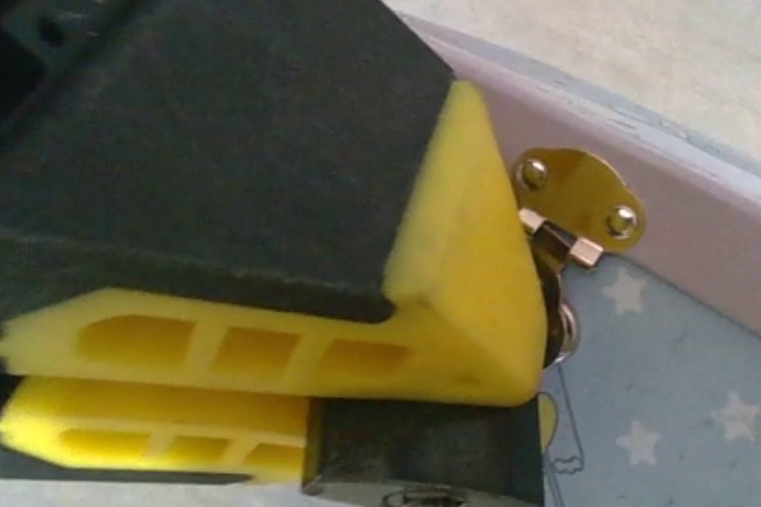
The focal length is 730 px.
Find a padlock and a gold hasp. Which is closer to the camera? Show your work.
Padlock: pixel (425, 454), depth: about 9.0 cm
Gold hasp: pixel (578, 210), depth: about 11.3 cm
Depths: 9.0 < 11.3
Closer to the camera: padlock
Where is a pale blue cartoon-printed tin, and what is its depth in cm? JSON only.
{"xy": [752, 424], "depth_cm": 10.1}
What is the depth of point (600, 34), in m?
0.385
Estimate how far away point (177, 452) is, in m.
0.096
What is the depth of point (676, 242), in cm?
10.4
